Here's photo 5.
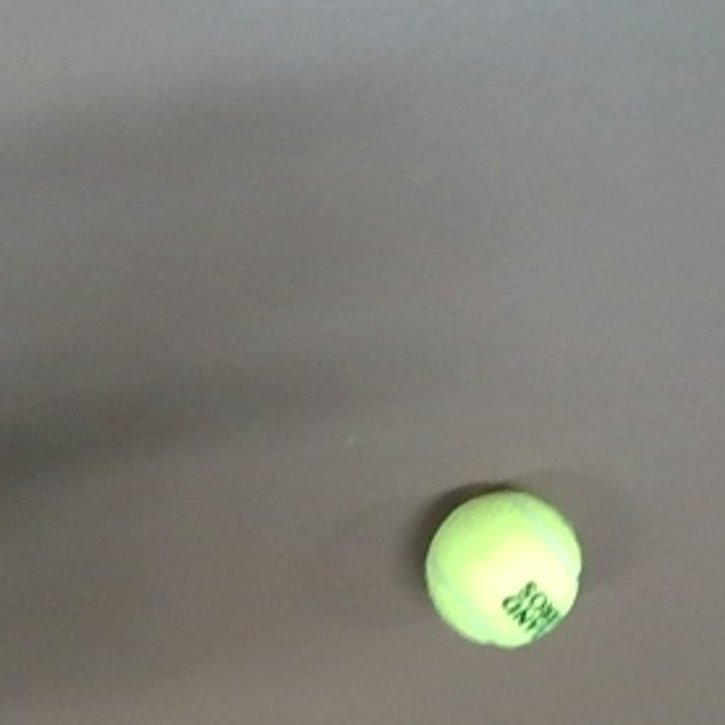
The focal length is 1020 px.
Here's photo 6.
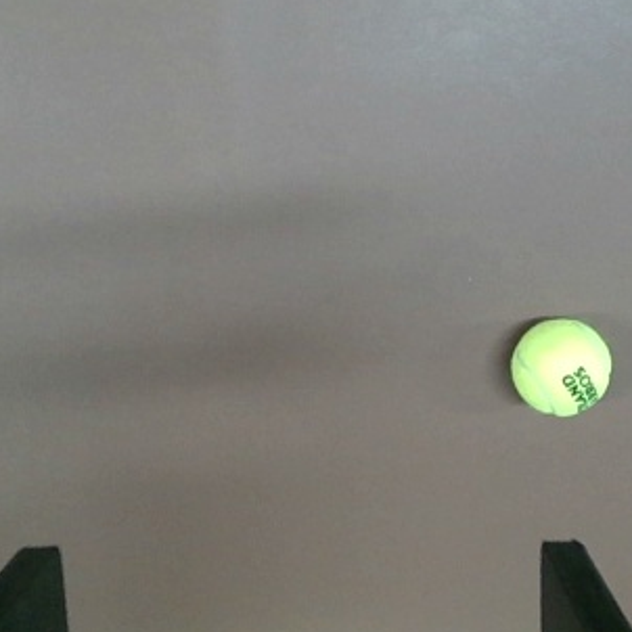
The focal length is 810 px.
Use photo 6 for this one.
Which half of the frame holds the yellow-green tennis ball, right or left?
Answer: right
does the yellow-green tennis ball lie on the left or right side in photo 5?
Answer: right
